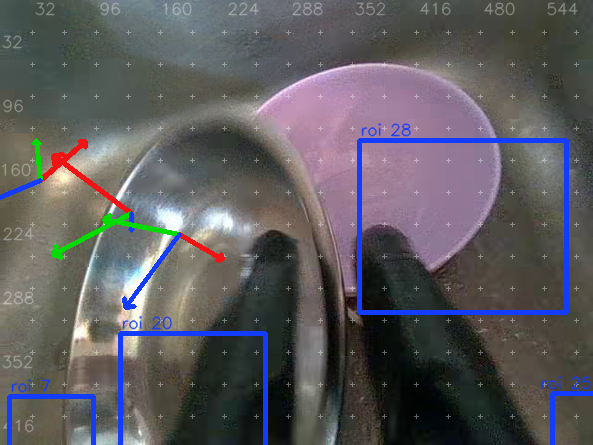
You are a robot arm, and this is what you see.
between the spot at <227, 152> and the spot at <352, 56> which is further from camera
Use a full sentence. Between the spot at <227, 152> and the spot at <352, 56>, the one lying at greater depth is the spot at <352, 56>.
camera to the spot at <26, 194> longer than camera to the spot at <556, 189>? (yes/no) Yes.
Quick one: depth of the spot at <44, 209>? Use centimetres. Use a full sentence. The distance between the camera and the spot at <44, 209> comes out to 25.4 centimetres.
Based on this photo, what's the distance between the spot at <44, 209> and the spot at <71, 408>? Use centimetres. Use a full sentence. In the real scene, the spot at <44, 209> and the spot at <71, 408> are separated by 15.1 centimetres, point to point.
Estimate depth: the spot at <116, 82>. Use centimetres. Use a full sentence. In camera coordinates, the spot at <116, 82> has a depth of 22.8 centimetres.
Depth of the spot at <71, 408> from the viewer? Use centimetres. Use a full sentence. From the lens, the spot at <71, 408> is about 15.7 centimetres away.
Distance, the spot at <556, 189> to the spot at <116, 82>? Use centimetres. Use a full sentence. The distance of the spot at <556, 189> from the spot at <116, 82> is about 25.5 centimetres.
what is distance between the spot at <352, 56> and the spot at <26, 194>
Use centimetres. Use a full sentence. Going straight from the spot at <352, 56> to the spot at <26, 194> covers 23.1 centimetres.
